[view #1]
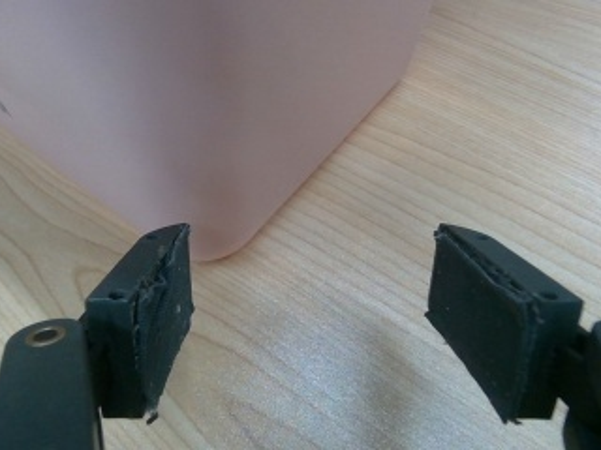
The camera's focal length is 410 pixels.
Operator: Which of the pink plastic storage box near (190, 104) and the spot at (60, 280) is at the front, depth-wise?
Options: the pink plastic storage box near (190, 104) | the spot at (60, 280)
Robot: the pink plastic storage box near (190, 104)
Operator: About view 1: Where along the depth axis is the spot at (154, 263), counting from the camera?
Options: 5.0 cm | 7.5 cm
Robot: 7.5 cm
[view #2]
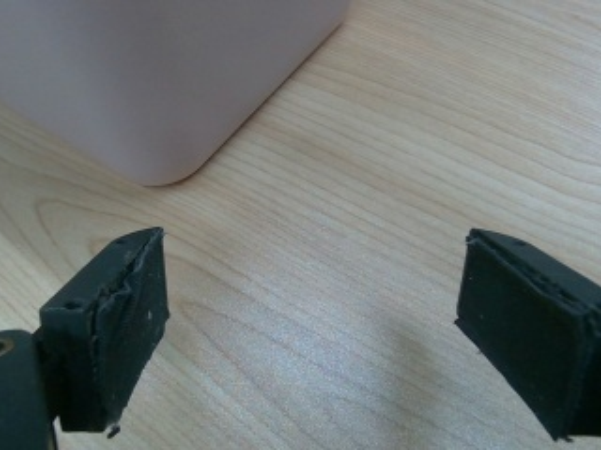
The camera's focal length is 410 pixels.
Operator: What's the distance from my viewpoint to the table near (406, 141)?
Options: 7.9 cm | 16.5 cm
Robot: 16.5 cm
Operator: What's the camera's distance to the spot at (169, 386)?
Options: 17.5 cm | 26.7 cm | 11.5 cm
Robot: 11.5 cm
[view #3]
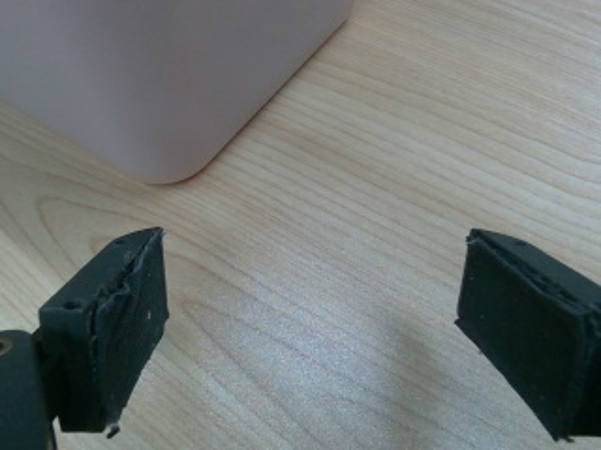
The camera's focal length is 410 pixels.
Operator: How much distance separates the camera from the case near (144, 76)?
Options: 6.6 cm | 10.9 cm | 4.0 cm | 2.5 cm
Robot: 10.9 cm
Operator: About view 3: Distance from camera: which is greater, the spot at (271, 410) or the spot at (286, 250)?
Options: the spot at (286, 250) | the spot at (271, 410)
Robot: the spot at (286, 250)
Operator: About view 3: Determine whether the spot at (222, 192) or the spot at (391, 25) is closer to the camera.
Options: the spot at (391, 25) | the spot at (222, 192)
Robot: the spot at (222, 192)
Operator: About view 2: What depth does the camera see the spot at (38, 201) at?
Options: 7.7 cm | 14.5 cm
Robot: 14.5 cm
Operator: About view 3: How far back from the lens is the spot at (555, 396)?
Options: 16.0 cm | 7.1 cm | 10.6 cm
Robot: 7.1 cm
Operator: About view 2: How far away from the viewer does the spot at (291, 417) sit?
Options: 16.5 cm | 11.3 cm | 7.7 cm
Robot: 11.3 cm
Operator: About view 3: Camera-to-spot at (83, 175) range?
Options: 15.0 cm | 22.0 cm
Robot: 15.0 cm
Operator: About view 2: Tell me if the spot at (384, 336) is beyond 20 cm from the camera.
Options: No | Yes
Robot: No
